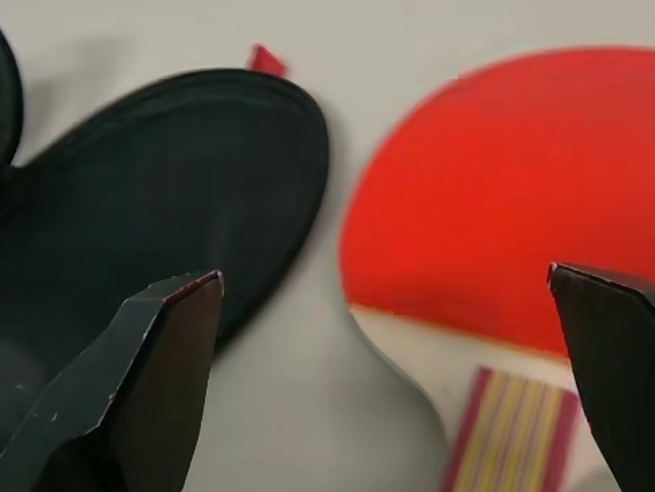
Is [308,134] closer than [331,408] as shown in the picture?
No

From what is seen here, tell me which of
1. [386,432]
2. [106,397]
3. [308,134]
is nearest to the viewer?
[106,397]

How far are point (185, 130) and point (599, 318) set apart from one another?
21.9cm

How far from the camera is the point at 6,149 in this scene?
0.247 meters

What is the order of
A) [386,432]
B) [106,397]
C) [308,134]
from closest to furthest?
[106,397] < [386,432] < [308,134]

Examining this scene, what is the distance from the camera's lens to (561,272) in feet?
0.328

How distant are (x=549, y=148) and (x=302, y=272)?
0.339ft

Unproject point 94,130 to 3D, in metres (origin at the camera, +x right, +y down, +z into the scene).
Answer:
(-0.124, -0.061, 0.277)

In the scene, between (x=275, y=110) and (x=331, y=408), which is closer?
(x=331, y=408)

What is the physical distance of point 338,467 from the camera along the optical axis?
15.4 centimetres

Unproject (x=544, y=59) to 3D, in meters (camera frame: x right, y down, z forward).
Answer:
(0.090, -0.077, 0.215)

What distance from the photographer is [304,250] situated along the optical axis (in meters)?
0.208

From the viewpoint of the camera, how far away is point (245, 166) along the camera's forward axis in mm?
232

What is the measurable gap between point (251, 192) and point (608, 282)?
161 mm

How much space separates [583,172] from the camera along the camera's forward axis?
186 mm

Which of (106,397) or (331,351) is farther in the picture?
(331,351)

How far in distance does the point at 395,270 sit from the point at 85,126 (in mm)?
195

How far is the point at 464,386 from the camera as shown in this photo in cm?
14.7

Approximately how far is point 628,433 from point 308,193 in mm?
150

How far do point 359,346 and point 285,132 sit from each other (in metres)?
0.107

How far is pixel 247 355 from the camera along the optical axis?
0.603ft

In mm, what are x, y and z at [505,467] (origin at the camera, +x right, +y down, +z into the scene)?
(43, 53, 129)

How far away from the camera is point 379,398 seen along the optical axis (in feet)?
0.538
